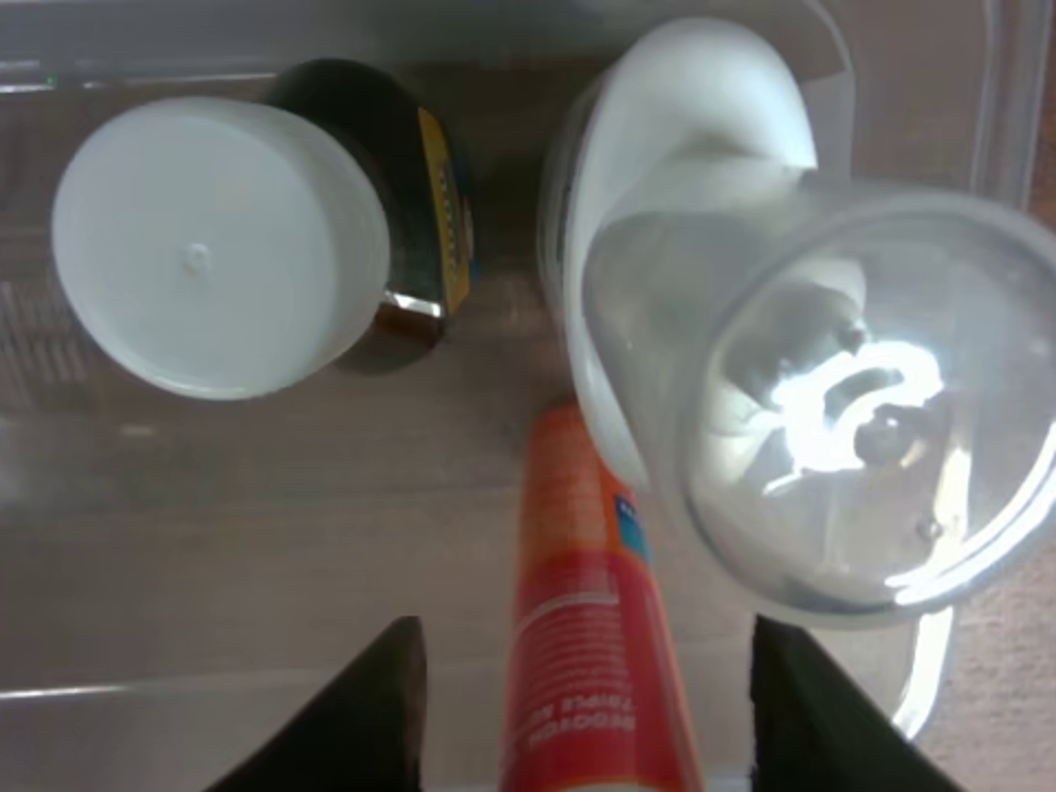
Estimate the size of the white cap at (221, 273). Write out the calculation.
Actual size ≈ 3.0 cm
Opposite edges: (221, 100), (221, 399)
Size in the image = 399 − 100 = 299 px
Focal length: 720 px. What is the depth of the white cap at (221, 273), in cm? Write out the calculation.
Distance from the camera = focal length × actual size ÷ size in the image = 720 × 3.0 ÷ 299 = 7.2 cm
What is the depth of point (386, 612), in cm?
21.7
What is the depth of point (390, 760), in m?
0.076
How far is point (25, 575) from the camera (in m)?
0.208
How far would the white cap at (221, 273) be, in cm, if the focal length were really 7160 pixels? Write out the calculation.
Distance from the camera = focal length × actual size ÷ size in the image = 7160 × 3.0 ÷ 299 = 71.8 cm
